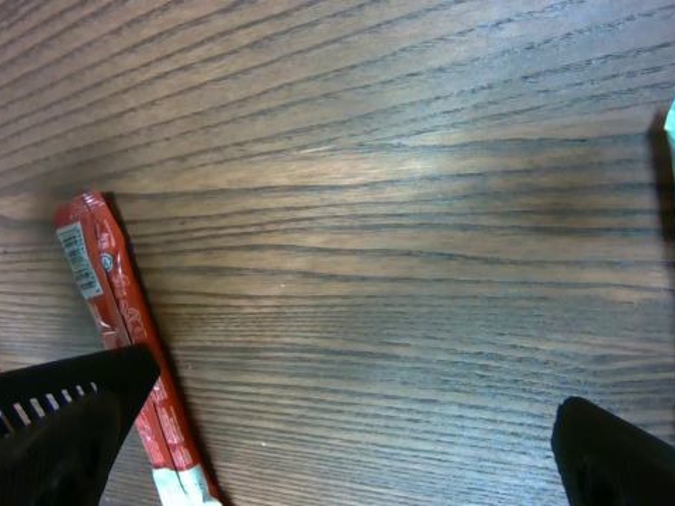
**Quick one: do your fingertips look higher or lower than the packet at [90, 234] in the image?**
lower

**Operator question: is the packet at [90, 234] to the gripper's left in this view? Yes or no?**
yes

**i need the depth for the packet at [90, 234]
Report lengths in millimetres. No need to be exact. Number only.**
189

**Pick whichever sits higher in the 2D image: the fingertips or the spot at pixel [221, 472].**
the fingertips

